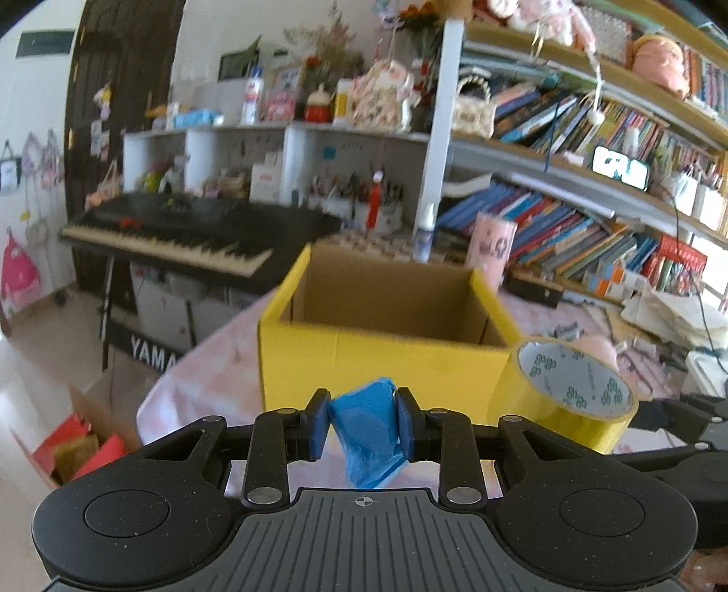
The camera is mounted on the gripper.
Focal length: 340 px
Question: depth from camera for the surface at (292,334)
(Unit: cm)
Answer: Close to 27.0 cm.

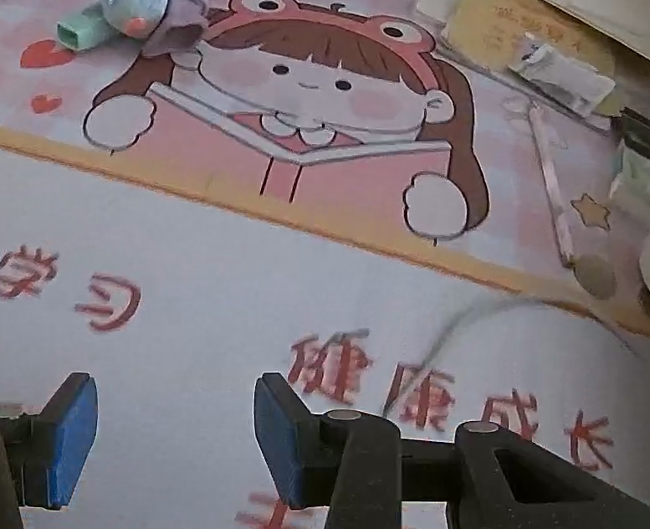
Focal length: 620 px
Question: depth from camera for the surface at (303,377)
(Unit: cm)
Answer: Close to 22.8 cm.

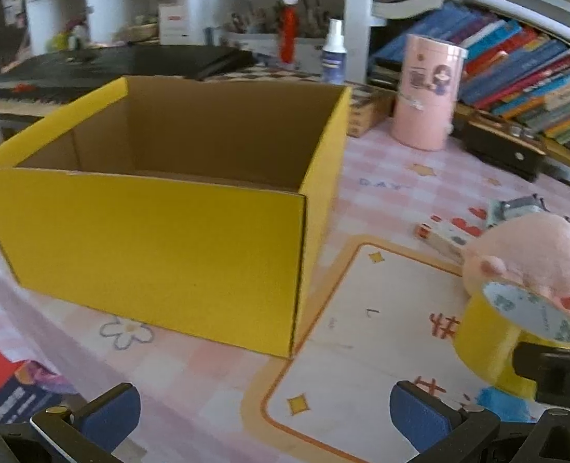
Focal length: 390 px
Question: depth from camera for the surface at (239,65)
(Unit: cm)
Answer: Close to 73.9 cm.

